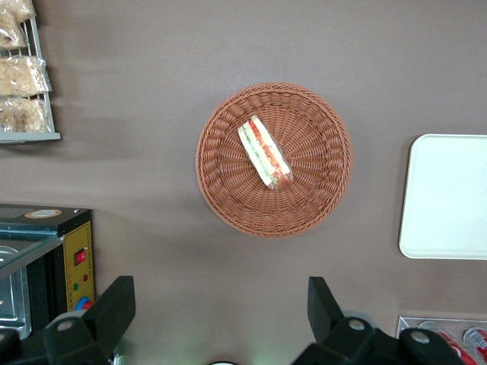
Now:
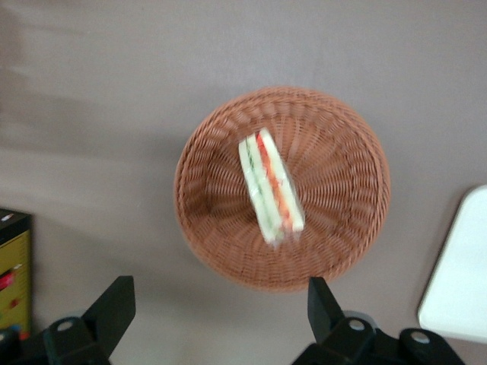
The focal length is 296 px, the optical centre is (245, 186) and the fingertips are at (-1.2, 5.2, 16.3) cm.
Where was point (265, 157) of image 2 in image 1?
[257, 133]
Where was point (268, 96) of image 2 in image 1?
[252, 91]
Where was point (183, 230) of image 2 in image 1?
[207, 198]
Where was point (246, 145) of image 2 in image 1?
[243, 128]
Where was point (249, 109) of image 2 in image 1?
[241, 101]
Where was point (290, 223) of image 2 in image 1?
[280, 170]
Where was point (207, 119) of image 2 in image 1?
[213, 113]
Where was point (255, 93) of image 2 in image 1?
[243, 90]
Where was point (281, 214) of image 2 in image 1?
[273, 165]
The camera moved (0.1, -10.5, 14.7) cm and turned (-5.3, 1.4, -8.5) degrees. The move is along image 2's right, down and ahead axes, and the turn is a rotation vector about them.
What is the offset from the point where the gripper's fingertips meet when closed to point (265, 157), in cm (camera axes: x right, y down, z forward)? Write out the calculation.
Same point in image 1: (257, 133)
Lens distortion: small
With the camera's turn undone = (257, 133) rotated by (5.3, -1.4, 8.5) degrees = (260, 106)
Parallax in y = 106 − 157 = -51 px
Pixels from centre = 106 − 186 = -80 px
Depth = (focal length × move down − pixels from centre × move ahead) ÷ parallax = (296 × (-10.5) − (-80) × 14.7) ÷ (-51) = (-3108 − (-1176)) ÷ (-51) = -1932 ÷ (-51) = 37.9 cm
Right of the camera = (x − centre x) × depth ÷ focal length = (265 − 245) × 37.9 ÷ 296 = 2.6 cm
Down from the camera = (y − centre y) × depth ÷ focal length = (157 − 186) × 37.9 ÷ 296 = -3.7 cm
From the fingertips = (right, down, depth) − fingertips = (2.6, -3.7, 37.9) − (-1.2, 5.2, 16.3) = (3.8, -8.9, 21.6) cm
Between the fingers? no
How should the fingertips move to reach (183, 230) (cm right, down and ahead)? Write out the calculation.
Same point in image 1: (207, 198)
Lens distortion: small
With the camera's turn undone = (207, 198) rotated by (5.3, -1.4, 8.5) degrees = (200, 164)
Parallax in y = 164 − 230 = -66 px
Pixels from centre = 164 − 186 = -22 px
Depth = (focal length × move down − pixels from centre × move ahead) ÷ parallax = (296 × (-10.5) − (-22) × 14.7) ÷ (-66) = (-3108 − (-323.4)) ÷ (-66) = -2784.6 ÷ (-66) = 42.2 cm
Right of the camera = (x − centre x) × depth ÷ focal length = (183 − 245) × 42.2 ÷ 296 = -8.8 cm
Down from the camera = (y − centre y) × depth ÷ focal length = (230 − 186) × 42.2 ÷ 296 = 6.3 cm
From the fingertips = (right, down, depth) − fingertips = (-8.8, 6.3, 42.2) − (-1.2, 5.2, 16.3) = (-7.6, 1.1, 25.9) cm
Between the fingers? no
